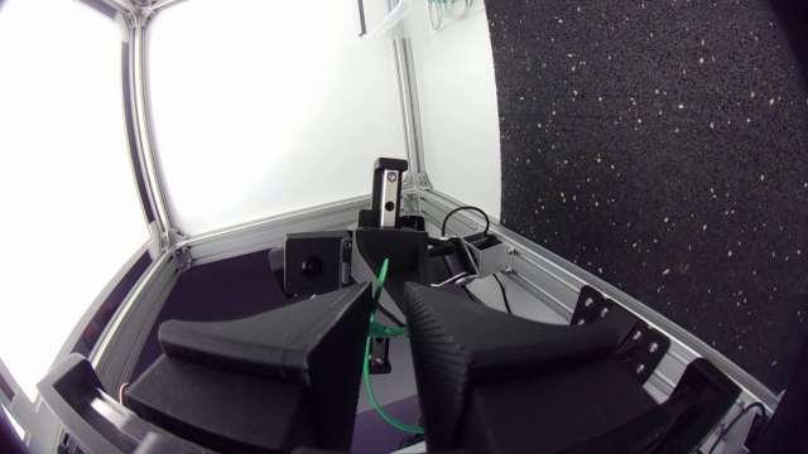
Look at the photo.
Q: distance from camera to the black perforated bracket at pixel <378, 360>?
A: 0.202 metres or so.
